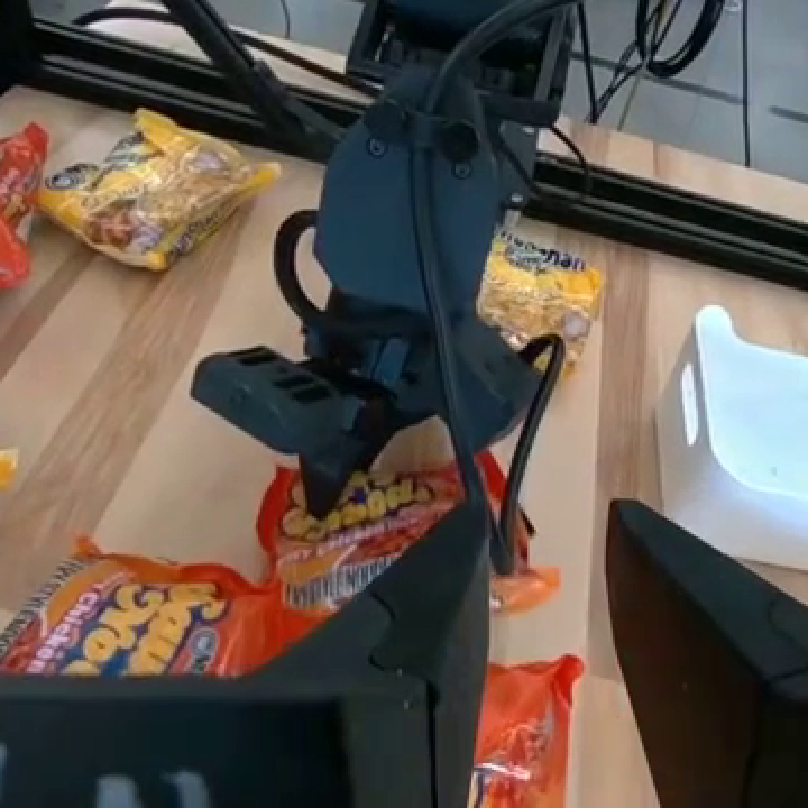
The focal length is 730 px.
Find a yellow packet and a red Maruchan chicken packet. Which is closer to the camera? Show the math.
Yellow packet: pixel (142, 203), depth ≈ 46.4 cm
Red Maruchan chicken packet: pixel (131, 616), depth ≈ 29.6 cm
Depths: 29.6 < 46.4
Answer: red Maruchan chicken packet
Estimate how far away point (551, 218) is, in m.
0.61
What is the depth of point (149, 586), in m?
0.31
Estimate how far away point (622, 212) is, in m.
0.63
